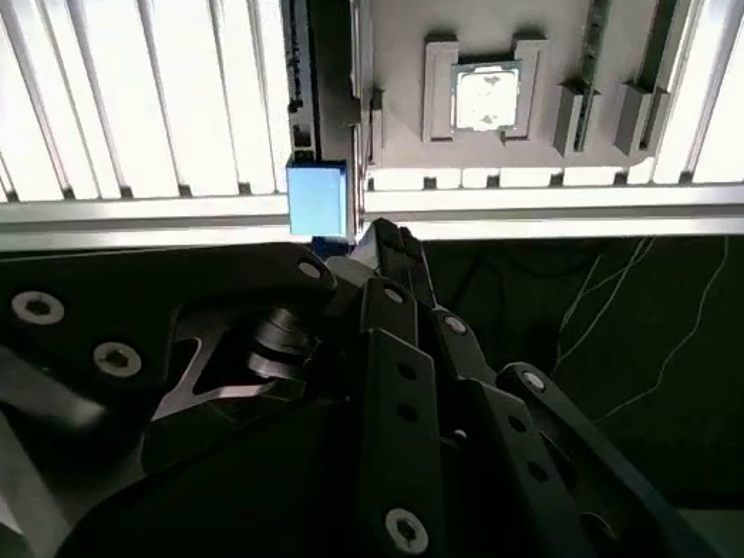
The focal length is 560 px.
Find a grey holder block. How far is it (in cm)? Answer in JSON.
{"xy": [441, 53], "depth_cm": 29.9}
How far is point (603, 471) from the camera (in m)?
0.104
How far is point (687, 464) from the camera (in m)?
1.722
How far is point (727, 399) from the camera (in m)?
1.567
